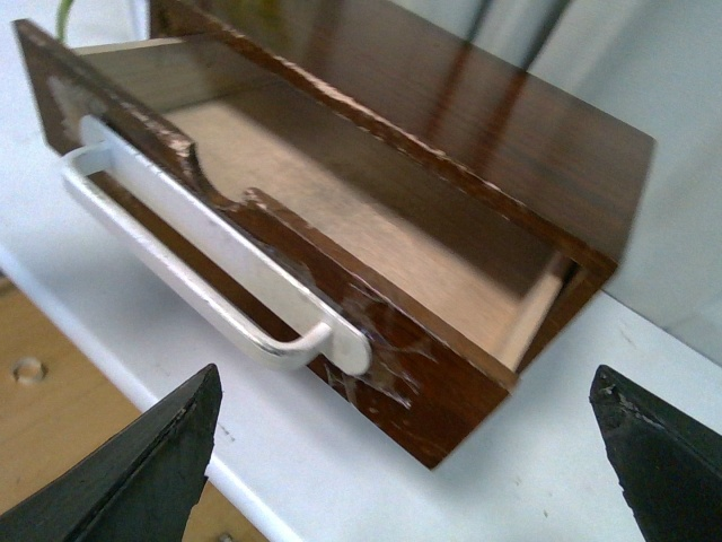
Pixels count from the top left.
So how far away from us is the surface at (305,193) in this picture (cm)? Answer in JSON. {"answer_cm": 33.0}
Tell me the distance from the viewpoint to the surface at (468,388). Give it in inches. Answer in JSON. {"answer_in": 7.0}
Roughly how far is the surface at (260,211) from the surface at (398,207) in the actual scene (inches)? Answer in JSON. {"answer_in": 6.5}
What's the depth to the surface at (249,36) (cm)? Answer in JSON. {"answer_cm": 28.7}
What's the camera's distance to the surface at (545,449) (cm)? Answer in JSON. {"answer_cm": 39.4}
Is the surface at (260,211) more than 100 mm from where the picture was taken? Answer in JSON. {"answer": true}
